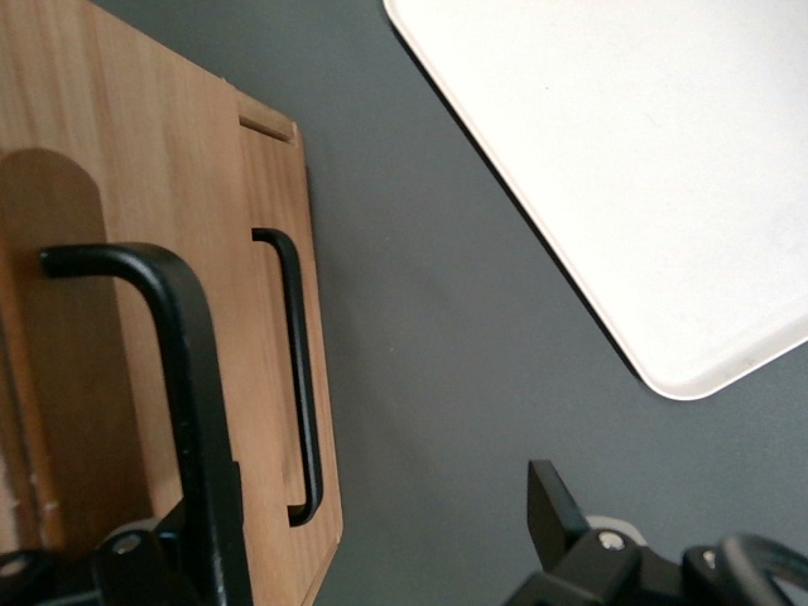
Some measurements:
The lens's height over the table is 37.5 cm.
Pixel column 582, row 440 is 0.0 cm above the table.
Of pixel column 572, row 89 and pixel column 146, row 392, pixel column 146, row 392 is higher.
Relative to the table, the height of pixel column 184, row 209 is 19.7 cm.
